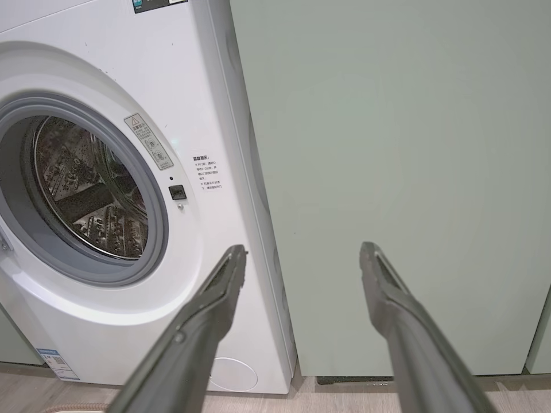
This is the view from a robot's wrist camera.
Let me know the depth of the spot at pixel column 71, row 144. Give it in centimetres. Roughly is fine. Somewhere near 75 cm.
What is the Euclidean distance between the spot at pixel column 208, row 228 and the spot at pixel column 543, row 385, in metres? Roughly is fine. About 0.75 m, straight-line.
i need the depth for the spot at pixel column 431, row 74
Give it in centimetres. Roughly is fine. Maybe 31 cm.
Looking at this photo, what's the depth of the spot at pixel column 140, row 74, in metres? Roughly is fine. I'd estimate 0.37 m.
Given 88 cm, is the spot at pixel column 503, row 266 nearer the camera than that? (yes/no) Yes.
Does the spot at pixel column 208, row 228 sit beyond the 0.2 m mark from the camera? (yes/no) Yes.
